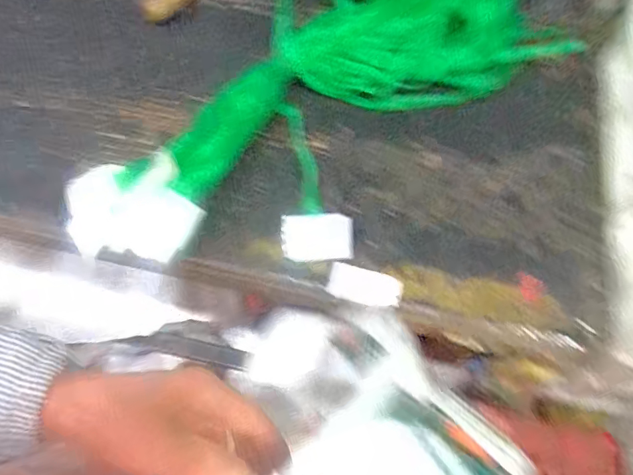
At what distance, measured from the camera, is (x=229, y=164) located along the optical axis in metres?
0.51

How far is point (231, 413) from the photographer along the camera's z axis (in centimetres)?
29.6

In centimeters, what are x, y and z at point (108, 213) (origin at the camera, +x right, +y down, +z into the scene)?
(-18.4, -2.1, 43.2)

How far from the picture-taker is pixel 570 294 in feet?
1.52

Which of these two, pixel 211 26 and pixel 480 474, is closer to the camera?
pixel 480 474

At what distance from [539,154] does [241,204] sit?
32.4 centimetres

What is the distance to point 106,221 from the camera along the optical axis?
43.5 centimetres

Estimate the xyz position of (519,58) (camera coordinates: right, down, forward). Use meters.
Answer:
(0.236, -0.209, 0.569)

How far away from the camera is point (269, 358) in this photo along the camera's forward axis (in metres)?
0.46

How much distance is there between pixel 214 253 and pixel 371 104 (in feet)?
0.79

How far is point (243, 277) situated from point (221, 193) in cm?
9.3

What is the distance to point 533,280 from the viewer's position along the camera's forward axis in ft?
1.53

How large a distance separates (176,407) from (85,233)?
0.23 m

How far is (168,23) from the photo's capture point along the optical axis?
0.62m

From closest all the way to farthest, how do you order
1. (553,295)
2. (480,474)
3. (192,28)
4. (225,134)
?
(480,474), (553,295), (225,134), (192,28)

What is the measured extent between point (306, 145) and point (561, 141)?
276 millimetres

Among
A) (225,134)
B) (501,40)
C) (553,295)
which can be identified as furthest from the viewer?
(501,40)

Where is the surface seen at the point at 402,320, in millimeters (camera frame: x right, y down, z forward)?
(81, 78, 463)

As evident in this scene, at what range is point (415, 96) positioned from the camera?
1.816 feet

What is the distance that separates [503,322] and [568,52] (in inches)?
13.57

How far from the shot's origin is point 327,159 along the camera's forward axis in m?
0.53

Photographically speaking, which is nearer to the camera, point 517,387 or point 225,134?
point 225,134
